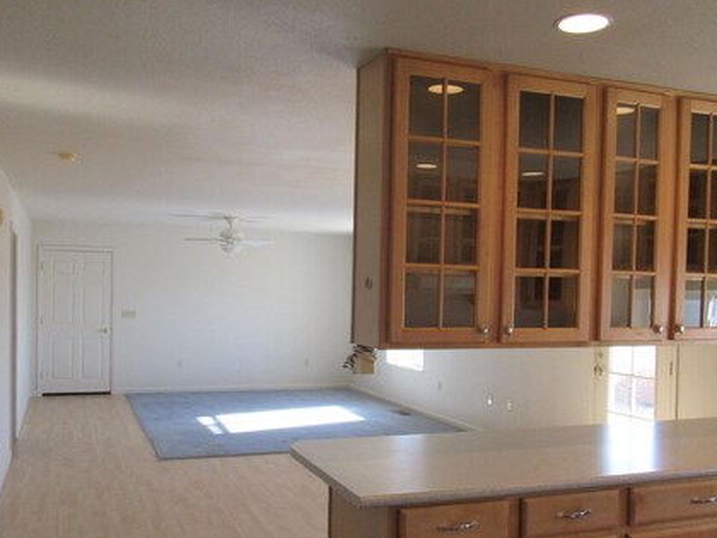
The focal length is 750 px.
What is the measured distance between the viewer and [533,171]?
2.82m

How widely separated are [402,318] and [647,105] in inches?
52.8

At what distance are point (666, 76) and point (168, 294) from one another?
29.1 feet

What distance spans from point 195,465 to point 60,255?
5000 millimetres

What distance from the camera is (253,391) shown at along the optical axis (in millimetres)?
10898

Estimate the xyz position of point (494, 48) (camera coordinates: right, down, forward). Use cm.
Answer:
(46, -74, 261)

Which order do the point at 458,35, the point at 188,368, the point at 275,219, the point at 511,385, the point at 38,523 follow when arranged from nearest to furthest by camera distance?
the point at 458,35, the point at 38,523, the point at 511,385, the point at 275,219, the point at 188,368

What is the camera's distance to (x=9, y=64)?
2902 mm

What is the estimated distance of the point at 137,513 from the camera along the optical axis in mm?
5045

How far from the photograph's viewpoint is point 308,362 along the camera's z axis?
11.5m

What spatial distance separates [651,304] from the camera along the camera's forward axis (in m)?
3.00

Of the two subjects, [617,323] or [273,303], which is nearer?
[617,323]

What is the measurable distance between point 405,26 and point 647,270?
54.9 inches

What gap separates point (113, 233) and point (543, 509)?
9138 mm

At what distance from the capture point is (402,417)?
9081mm

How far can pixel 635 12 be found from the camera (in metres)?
2.24

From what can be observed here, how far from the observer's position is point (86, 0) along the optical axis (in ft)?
7.41

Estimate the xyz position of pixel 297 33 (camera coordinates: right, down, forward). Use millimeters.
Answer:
(-194, -756, 2490)

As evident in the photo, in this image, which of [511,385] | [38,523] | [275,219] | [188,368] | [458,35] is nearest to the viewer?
[458,35]

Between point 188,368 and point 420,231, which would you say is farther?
point 188,368

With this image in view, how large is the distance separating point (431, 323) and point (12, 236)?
5.15m

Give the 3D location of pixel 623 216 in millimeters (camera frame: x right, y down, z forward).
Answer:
(1037, -205, 2946)

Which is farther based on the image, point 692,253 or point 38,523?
point 38,523
